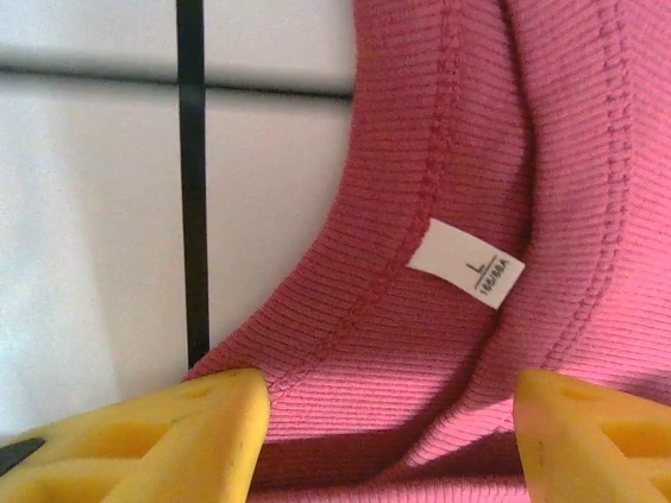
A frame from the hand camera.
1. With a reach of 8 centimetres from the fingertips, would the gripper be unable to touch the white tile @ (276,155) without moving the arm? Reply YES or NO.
NO
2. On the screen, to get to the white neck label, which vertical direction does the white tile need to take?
down
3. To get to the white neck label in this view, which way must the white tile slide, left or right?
right
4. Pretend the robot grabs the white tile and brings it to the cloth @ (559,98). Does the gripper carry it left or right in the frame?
right
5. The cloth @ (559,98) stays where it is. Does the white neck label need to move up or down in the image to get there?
up
